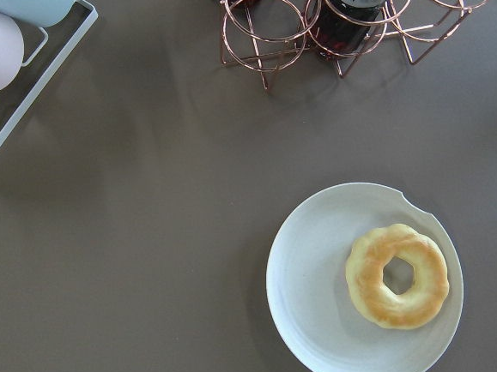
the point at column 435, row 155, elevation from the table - 0.0 centimetres
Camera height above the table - 42.5 centimetres
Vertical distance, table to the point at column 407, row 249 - 2.8 centimetres
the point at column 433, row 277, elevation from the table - 2.7 centimetres
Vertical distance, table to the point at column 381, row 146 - 0.0 centimetres
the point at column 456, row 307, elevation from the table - 2.3 centimetres
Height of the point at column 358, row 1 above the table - 9.8 centimetres
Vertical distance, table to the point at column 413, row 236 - 3.0 centimetres
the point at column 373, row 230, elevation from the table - 1.7 centimetres
